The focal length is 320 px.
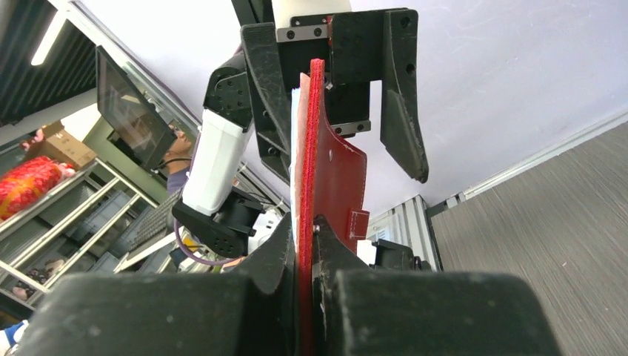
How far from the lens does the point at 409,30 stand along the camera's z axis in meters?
0.225

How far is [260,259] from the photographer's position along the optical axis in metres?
0.090

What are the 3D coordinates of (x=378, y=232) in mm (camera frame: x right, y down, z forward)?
(168, 125, 791)

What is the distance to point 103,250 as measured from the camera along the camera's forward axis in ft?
11.544

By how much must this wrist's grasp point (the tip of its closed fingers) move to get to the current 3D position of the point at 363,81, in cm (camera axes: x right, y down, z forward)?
(4.4, -9.5, 9.8)

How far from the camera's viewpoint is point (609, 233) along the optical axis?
1.414ft

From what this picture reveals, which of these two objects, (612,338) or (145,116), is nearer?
(612,338)

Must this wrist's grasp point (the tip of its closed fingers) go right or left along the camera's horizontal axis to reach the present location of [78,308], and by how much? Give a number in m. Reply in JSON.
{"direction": "left", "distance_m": 0.020}

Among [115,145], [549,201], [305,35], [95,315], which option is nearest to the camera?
[95,315]

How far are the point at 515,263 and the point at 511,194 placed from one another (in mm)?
152

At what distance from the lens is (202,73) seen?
2.273ft

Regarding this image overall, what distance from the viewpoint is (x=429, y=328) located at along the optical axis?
30mm

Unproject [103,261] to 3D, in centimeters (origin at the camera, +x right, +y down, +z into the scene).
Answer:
(-226.0, 86.8, 346.8)

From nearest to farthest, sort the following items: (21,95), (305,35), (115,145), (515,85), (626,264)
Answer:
(305,35) < (626,264) < (515,85) < (21,95) < (115,145)

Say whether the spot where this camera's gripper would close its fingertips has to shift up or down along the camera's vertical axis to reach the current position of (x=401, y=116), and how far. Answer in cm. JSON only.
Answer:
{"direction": "up", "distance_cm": 6.3}

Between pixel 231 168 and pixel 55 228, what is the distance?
387.0cm

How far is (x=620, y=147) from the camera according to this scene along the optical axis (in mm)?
506

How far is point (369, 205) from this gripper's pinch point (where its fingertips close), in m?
0.696

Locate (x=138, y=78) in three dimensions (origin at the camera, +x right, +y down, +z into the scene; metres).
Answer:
(-0.380, -0.227, 0.702)

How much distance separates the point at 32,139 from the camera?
3470mm

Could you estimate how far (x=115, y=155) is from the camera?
13.361 feet

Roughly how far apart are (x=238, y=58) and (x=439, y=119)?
483mm

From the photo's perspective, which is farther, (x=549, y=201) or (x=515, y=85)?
(x=515, y=85)

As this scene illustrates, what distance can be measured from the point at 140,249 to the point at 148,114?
1.267 ft

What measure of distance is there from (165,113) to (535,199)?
2.536 feet

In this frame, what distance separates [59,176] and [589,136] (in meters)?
4.298

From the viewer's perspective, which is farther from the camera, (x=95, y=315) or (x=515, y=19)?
(x=515, y=19)
